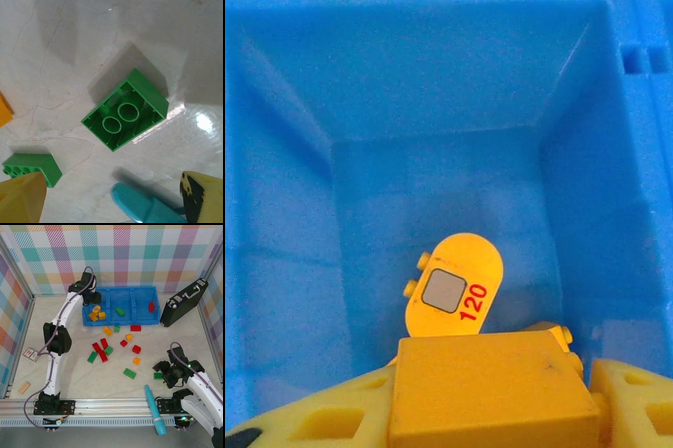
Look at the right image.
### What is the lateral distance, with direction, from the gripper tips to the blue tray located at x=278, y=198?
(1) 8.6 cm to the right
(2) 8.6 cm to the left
2

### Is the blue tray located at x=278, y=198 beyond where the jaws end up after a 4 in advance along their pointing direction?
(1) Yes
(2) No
2

